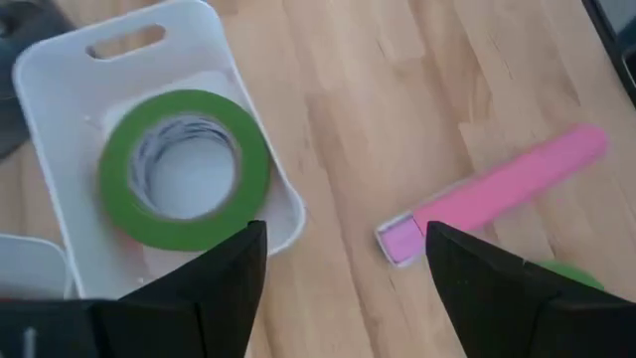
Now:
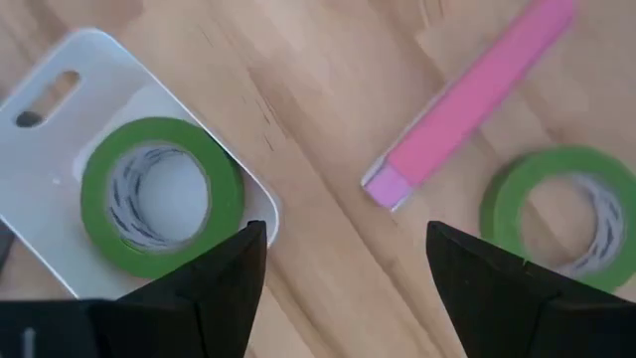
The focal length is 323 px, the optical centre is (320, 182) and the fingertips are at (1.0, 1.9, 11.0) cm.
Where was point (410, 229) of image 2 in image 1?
[405, 297]
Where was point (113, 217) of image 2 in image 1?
[131, 167]
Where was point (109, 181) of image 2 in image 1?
[145, 134]
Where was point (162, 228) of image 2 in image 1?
[164, 202]
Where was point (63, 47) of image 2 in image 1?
[170, 4]
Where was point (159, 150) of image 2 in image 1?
[202, 126]
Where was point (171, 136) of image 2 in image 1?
[223, 117]
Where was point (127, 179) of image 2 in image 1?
[158, 140]
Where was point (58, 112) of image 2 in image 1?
[125, 58]
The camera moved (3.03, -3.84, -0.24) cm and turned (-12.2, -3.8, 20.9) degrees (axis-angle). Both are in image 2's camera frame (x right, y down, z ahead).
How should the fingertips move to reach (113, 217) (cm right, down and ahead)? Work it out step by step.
Same point in image 1: (131, 167)
Lens distortion: small
With the camera's turn undone = (131, 167) rotated by (12.2, 3.8, -20.9) degrees = (151, 164)
Disparity in y = 164 − 217 = -53 px
Pixels from centre = 164 − 182 = -18 px
Depth = (focal length × move down − pixels from centre × move ahead) / disparity = (323 × (-3.84) − (-18) × (-0.24)) / (-53) = (-1240.32 − 4.32) / (-53) = -1244.64 / (-53) = 23.5 cm
Right of the camera ≈ -15.3 cm
Down from the camera ≈ 2.6 cm
From the fingertips = (right, down, depth) − fingertips = (-15.3, 2.6, 23.5) − (1.0, 1.9, 11.0) = (-16.3, 0.7, 12.5) cm
Between the fingers? no
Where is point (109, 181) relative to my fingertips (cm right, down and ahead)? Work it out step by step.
Same point in image 1: (145, 134)
Lens distortion: small
With the camera's turn undone = (145, 134) rotated by (12.2, 3.8, -20.9) degrees = (148, 128)
Disparity in y = 128 − 181 = -53 px
Pixels from centre = 128 − 182 = -54 px
Depth = (focal length × move down − pixels from centre × move ahead) / disparity = (323 × (-3.84) − (-54) × (-0.24)) / (-53) = (-1240.32 − 12.96) / (-53) = -1253.28 / (-53) = 23.6 cm
Right of the camera ≈ -15.6 cm
Down from the camera ≈ -0.1 cm
From the fingertips = (right, down, depth) − fingertips = (-15.6, -0.1, 23.6) − (1.0, 1.9, 11.0) = (-16.6, -2.0, 12.6) cm
Between the fingers? no
